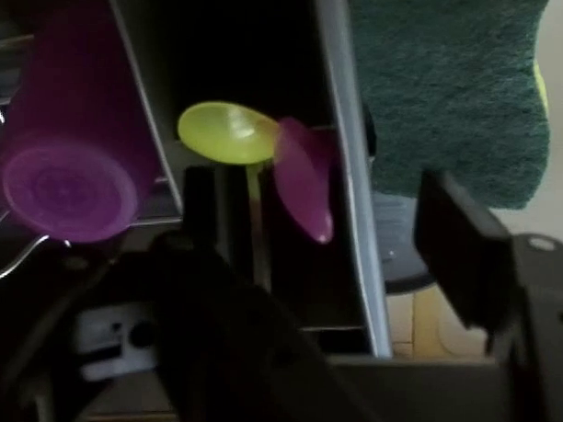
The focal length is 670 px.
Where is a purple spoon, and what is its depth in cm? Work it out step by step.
Position in the image: (302, 163)
Edges: (274, 179), (329, 181)
Size in the image = √((329 - 274)² + (181 - 179)²) = 55 px
True size ≈ 1.5 cm
Distance from the camera = focal length × true size / size in the image = 670 × 1.5 / 55 = 18.3 cm
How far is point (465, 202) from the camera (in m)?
0.14
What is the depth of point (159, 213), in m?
0.37
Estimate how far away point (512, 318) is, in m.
0.10
